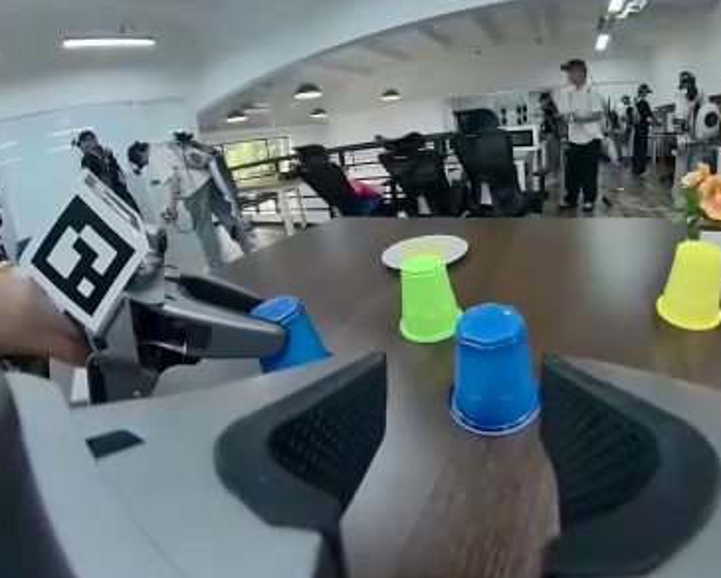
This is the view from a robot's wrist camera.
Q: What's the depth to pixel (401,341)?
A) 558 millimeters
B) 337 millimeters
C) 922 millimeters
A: B
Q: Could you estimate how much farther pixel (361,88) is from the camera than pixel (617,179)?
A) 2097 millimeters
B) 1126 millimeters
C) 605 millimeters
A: B
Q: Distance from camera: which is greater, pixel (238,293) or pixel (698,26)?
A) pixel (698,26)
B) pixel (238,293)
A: A
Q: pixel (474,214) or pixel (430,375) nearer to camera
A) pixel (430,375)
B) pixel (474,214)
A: A
